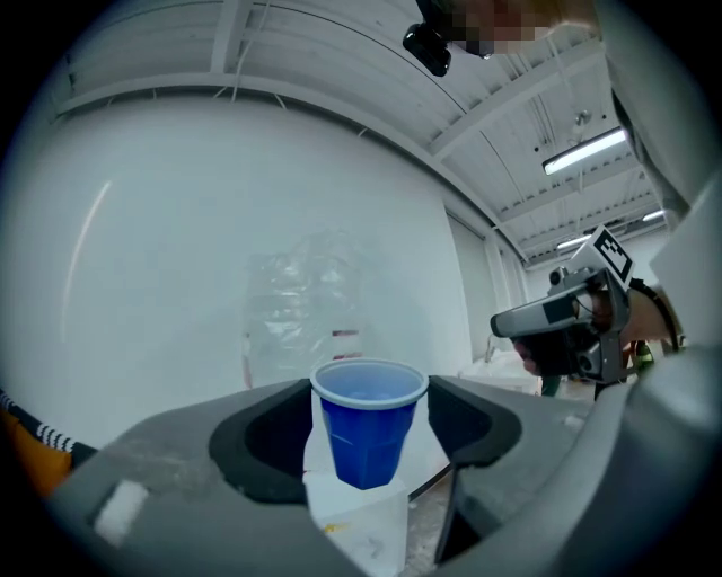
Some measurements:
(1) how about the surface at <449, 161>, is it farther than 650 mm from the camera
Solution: Yep
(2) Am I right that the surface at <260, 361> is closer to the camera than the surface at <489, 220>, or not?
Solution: Yep
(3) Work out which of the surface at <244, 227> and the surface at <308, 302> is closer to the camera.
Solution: The surface at <308, 302>
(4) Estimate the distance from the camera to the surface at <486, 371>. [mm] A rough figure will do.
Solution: 994 mm
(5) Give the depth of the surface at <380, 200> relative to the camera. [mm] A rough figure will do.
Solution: 1026 mm
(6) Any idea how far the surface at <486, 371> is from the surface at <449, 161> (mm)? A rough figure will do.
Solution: 1983 mm
